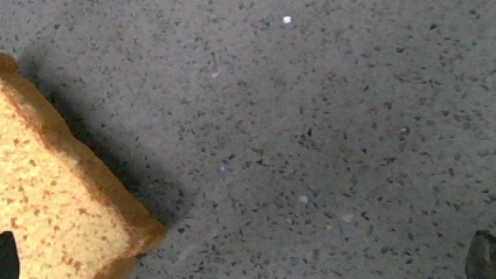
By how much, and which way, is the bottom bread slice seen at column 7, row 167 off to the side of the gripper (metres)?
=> left 0.082
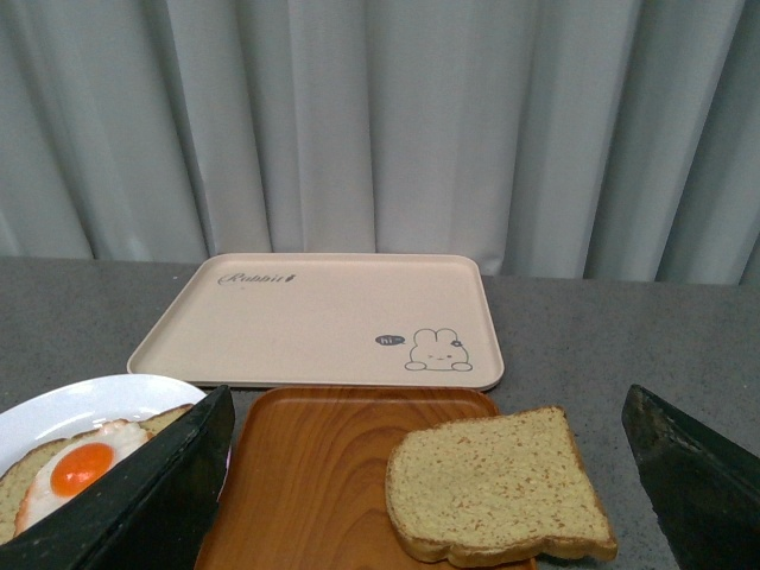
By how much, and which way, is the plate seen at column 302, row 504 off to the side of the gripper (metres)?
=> left 0.067
